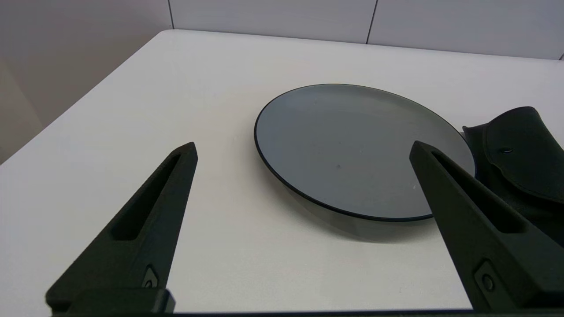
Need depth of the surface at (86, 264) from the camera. 6.5cm
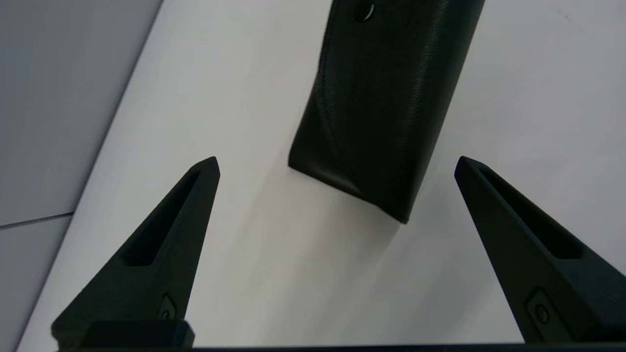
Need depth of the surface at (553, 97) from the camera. 16.0cm
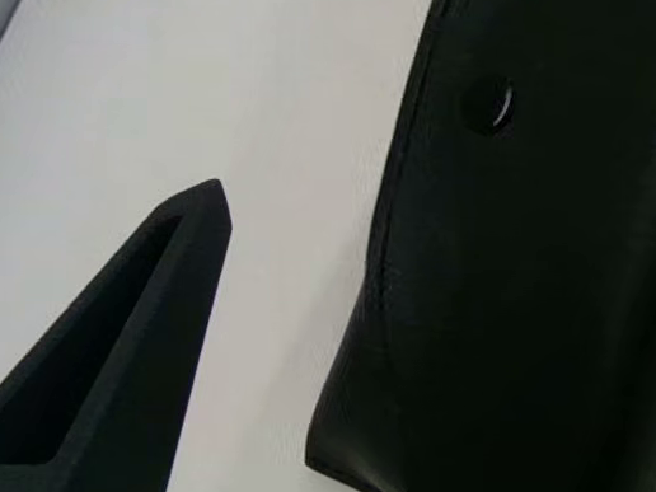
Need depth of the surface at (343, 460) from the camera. 17.0cm
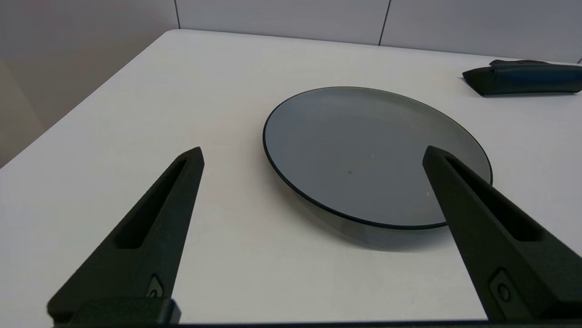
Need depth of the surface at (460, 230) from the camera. 9.6cm
